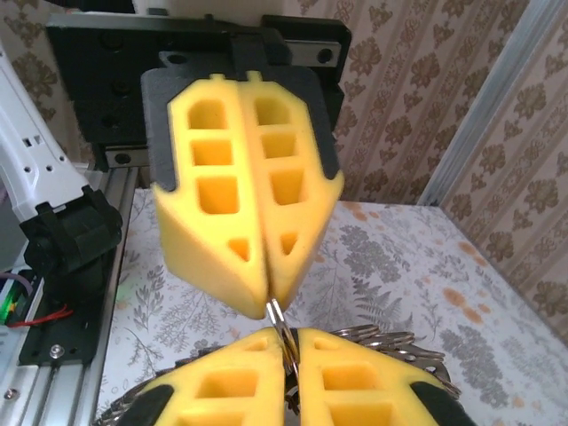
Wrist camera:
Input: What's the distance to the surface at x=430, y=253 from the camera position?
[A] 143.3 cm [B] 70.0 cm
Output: B
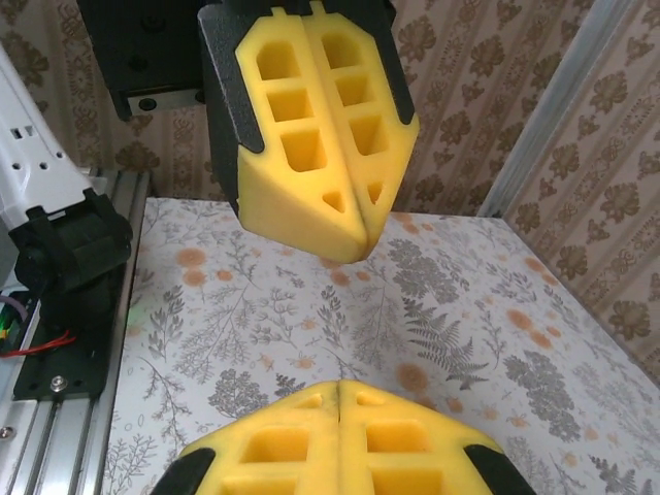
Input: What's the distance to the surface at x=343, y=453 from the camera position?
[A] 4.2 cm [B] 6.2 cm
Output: B
